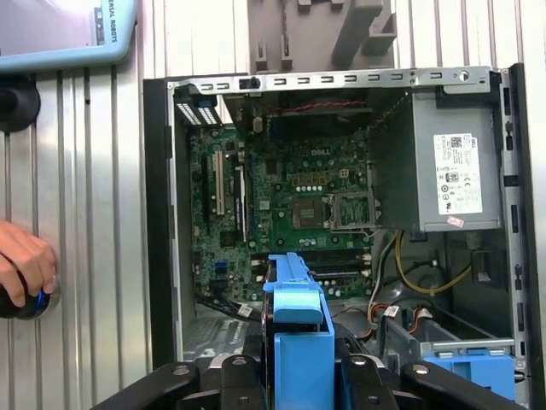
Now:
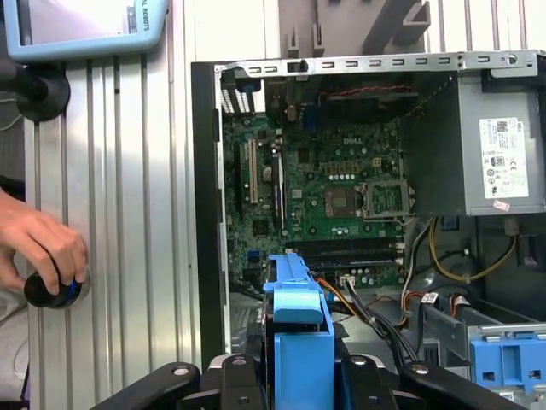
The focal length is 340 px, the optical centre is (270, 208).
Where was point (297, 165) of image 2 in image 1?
[264, 176]
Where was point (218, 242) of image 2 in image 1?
[171, 257]
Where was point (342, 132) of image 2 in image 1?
[310, 144]
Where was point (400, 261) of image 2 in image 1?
[366, 273]
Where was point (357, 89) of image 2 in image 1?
[310, 105]
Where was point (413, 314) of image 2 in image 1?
[377, 327]
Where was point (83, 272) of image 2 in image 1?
[51, 282]
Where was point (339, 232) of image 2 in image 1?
[307, 244]
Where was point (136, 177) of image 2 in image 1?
[106, 187]
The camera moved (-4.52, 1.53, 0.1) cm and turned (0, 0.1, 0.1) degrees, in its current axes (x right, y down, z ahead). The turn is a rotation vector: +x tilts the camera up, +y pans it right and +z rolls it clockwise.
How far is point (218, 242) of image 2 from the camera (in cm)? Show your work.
In image 1: (171, 257)
Lens distortion: small
Without the rotation = (171, 257) rotated by (0, -0.1, -0.1) degrees = (170, 257)
Parallax in x = 170 - 218 = -48 px
Pixels from centre = 170 - 270 = -100 px
Depth = (focal length * move right - pixels from centre * move ahead) / parallax = (340 * (-4.52) - (-100) * 0.1) / (-48) = (-1536.8 - (-10)) / (-48) = -1526.8 / (-48) = 31.8 cm
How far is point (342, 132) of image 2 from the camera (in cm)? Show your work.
In image 1: (310, 144)
Lens distortion: small
Without the rotation = (310, 144) rotated by (0, -0.1, -0.1) degrees = (309, 144)
Parallax in x = 309 - 342 = -33 px
Pixels from centre = 309 - 270 = 39 px
Depth = (focal length * move right - pixels from centre * move ahead) / parallax = (340 * (-4.52) - 39 * 0.1) / (-33) = (-1536.8 - 3.9) / (-33) = -1540.7 / (-33) = 46.7 cm
